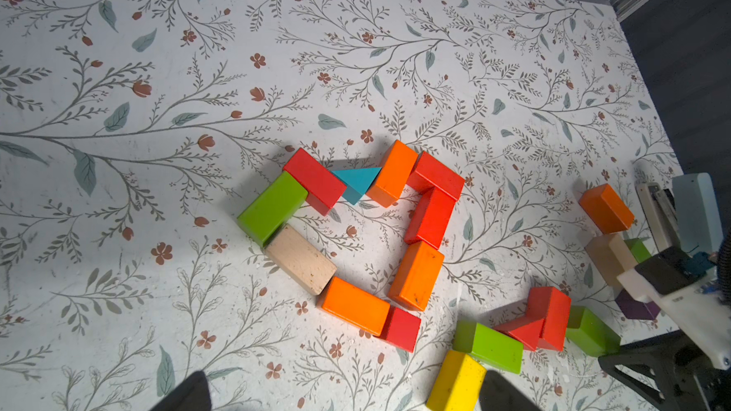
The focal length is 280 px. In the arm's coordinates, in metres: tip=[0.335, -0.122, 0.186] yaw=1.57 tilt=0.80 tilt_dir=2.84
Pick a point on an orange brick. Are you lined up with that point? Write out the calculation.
Orange brick: at (422, 262)
Where the gripper would land if it went straight down: (290, 340)
Offset right in the image ≈ 0.123 m
Offset up in the image ≈ 0.067 m
Image right, in the arm's axes = (cos(yaw), sin(yaw)) = (cos(1.57), sin(1.57)) = (0.001, 1.000)
Image up, in the arm's axes = (-sin(yaw), cos(yaw)) = (-1.000, 0.001)
Move = offset right × image right + offset up × image up = 0.123 × (0.001, 1.000) + 0.067 × (-1.000, 0.001) = (-0.067, 0.123) m
Goal = tip + move = (0.335, -0.122) + (-0.067, 0.123) = (0.268, 0.001) m
Distance to move = √((-0.067)² + 0.123²) = 0.140 m
Lined up (within 0.02 m)? 0.140 ≥ 0.02, so no
